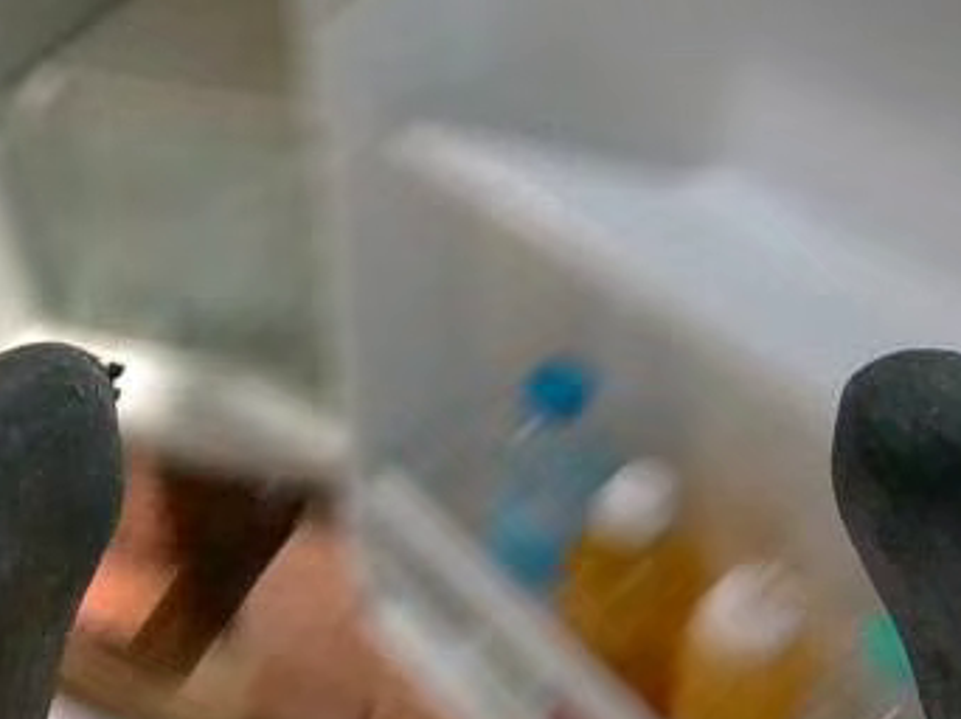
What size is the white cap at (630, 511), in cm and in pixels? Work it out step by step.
Actual span ≈ 4.4 cm
Edge pixels: (604, 538), (674, 469)
Apparent span = √((674 - 604)² + (538 - 469)²) = 98 px
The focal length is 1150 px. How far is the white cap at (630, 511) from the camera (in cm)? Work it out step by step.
Depth = focal length · actual span / apparent span = 1150 · 4.4 / 98 = 51.6 cm
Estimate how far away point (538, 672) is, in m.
0.587
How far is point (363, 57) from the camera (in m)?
0.502
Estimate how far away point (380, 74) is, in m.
0.507
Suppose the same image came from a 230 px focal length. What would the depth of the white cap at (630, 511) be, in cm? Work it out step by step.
Depth = focal length · actual span / apparent span = 230 · 4.4 / 98 = 10.3 cm
